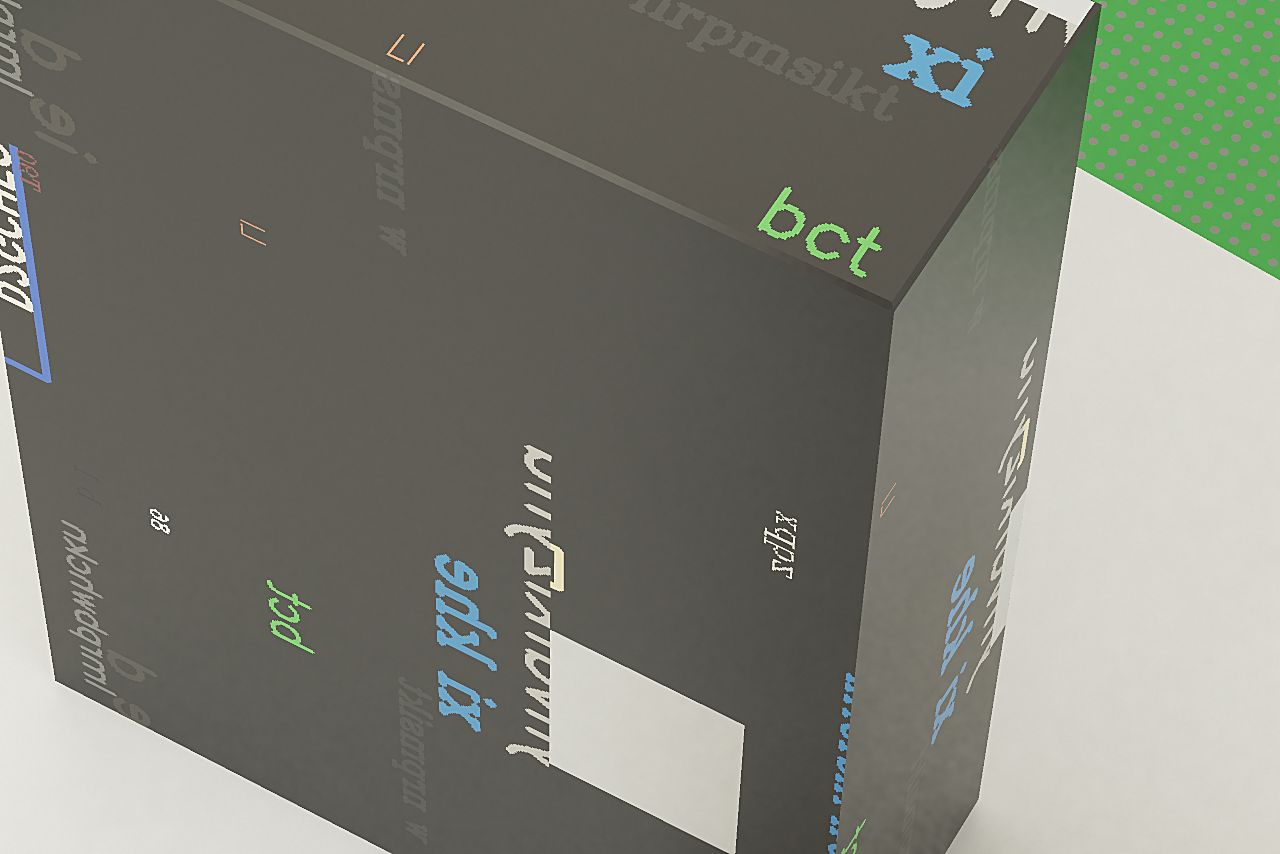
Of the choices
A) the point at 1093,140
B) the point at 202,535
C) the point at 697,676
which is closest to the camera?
the point at 697,676

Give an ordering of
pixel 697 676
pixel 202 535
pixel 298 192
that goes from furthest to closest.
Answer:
pixel 202 535
pixel 697 676
pixel 298 192

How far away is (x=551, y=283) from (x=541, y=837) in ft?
0.496

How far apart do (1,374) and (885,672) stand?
0.228m

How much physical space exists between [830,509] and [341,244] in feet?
0.260

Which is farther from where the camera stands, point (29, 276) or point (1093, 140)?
point (1093, 140)

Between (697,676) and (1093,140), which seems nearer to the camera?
(697,676)

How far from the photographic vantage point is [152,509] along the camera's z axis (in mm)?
741

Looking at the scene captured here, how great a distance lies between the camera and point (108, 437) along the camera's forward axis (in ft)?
2.399

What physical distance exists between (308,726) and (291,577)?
0.044 meters

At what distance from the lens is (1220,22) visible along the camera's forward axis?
193.3 cm

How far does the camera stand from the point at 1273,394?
85.0cm

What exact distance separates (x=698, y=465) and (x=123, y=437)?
0.398 ft

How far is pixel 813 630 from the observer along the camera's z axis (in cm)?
66.3

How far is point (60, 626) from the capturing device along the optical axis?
31.13 inches

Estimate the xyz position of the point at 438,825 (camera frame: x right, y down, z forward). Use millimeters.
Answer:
(-34, 67, 772)

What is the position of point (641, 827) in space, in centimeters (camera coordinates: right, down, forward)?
(0.0, 6.4, 73.5)

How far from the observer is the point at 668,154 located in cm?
60.8

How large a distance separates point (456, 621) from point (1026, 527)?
15.2 cm

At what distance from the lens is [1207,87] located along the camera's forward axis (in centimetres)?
191.3

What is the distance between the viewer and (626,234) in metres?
0.614

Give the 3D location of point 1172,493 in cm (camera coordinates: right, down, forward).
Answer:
(9.6, 1.2, 83.6)

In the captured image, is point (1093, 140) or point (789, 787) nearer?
point (789, 787)
